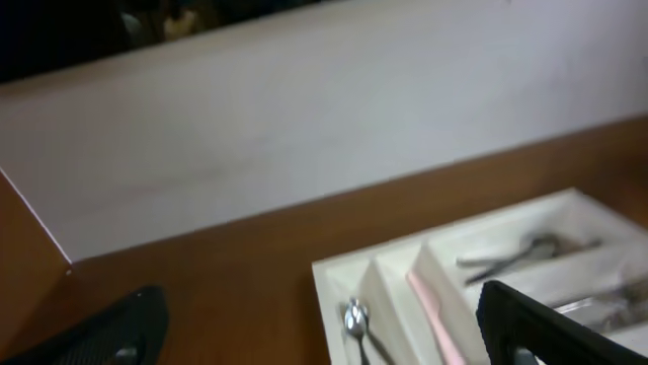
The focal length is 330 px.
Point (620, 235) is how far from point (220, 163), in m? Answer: 0.677 metres
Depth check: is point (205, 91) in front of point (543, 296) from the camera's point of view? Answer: nope
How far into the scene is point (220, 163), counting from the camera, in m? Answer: 0.690 metres
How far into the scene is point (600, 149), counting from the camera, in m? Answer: 0.691 metres
